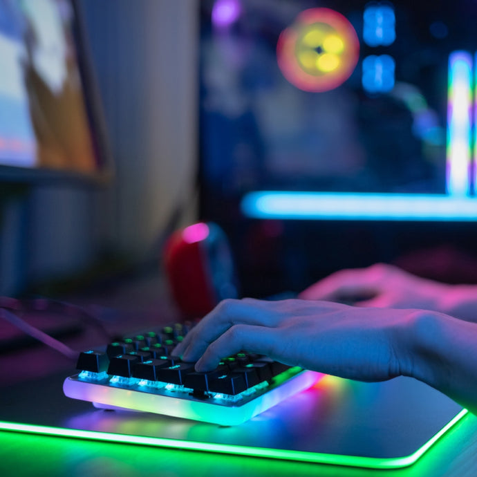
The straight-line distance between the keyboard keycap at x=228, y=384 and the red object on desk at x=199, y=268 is 38 cm.
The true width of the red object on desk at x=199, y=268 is 7 cm.
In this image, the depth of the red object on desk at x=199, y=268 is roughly 97 cm.
